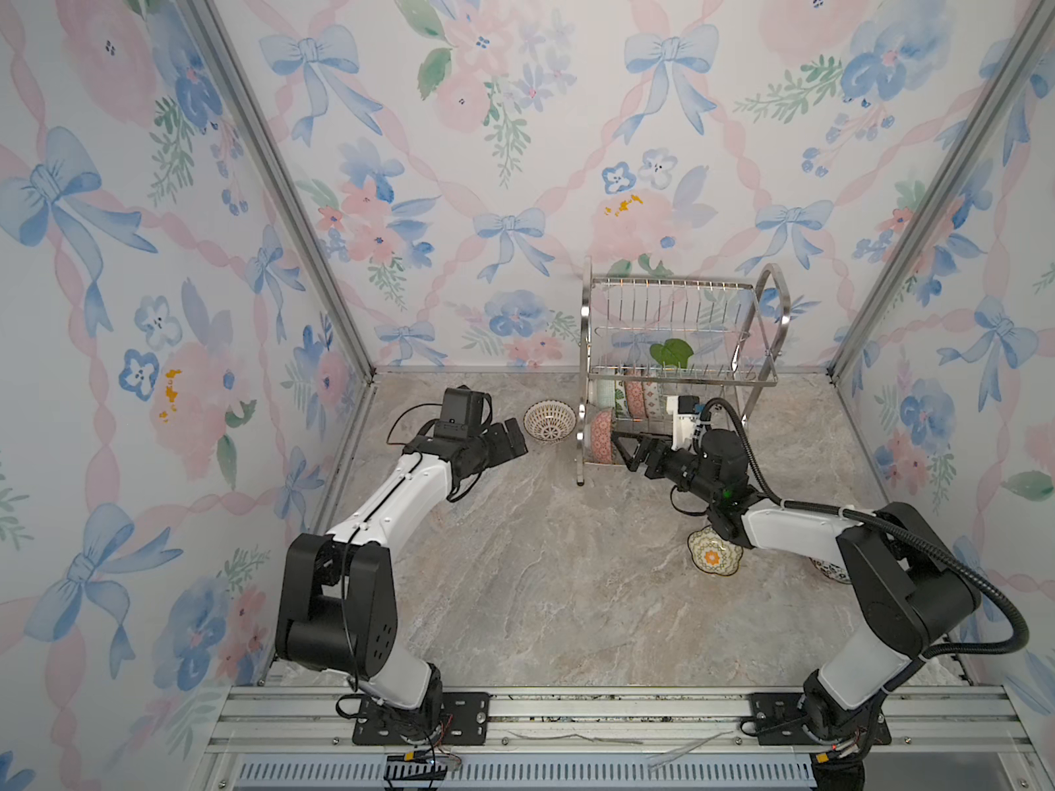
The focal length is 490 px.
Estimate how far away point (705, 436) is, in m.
0.73
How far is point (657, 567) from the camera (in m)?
0.91
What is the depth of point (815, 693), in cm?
67.1
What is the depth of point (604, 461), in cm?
94.9
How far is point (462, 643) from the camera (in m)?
0.83
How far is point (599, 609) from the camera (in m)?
0.86
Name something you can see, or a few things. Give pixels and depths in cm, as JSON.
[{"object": "pale green grid bowl", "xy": [606, 387], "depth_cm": 101.7}, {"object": "aluminium base rail", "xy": [652, 730], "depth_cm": 75.1}, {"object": "green leaf-shaped dish", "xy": [675, 352], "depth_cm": 87.4}]
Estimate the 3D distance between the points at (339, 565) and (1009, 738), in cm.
98.3
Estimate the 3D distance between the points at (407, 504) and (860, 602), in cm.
49.2
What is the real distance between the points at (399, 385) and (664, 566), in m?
0.76
